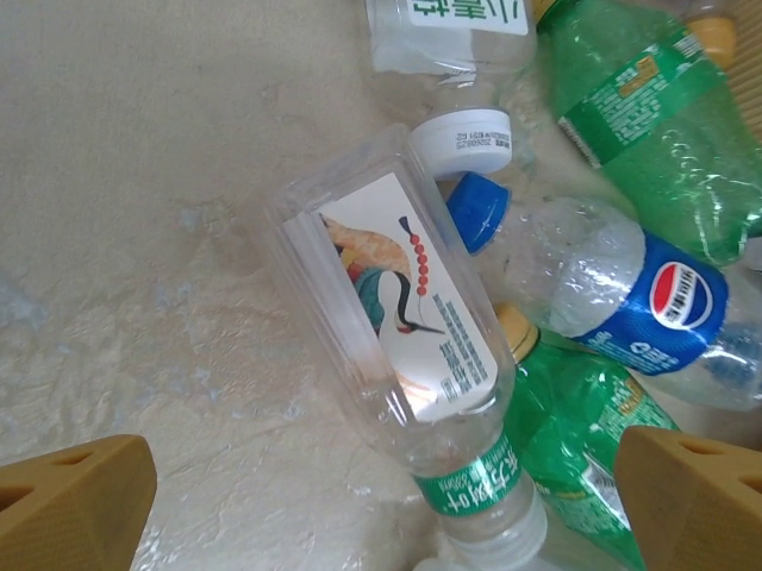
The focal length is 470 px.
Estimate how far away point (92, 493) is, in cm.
7.7
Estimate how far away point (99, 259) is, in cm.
16.7
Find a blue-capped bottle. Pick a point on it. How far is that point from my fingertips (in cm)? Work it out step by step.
Where the fingertips would meet: pixel (380, 451), depth ≈ 9.4 cm
Blue-capped bottle: pixel (597, 280), depth ≈ 17.9 cm
Ahead = object depth − fingertip depth = 17.9 − 9.4 = 8.5 cm
Right of the fingertips ≈ 8.5 cm
Down from the fingertips ≈ -3.5 cm
Total distance = √(ahead² + right² + down²) = √(8.5² + 8.5² + (-3.5)²) = 12.5 cm
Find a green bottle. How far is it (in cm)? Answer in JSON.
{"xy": [641, 100], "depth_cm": 19.7}
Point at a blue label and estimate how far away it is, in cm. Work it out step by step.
Location: (670, 315)
Edge pixels: (627, 366), (696, 260)
Span in pixels = √((696 − 627)² + (366 − 260)²) = 126 px
True span ≈ 5.0 cm
Distance from the camera = focal length × true span ÷ span in pixels = 470 × 5.0 ÷ 126 = 18.7 cm
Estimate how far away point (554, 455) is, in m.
0.184
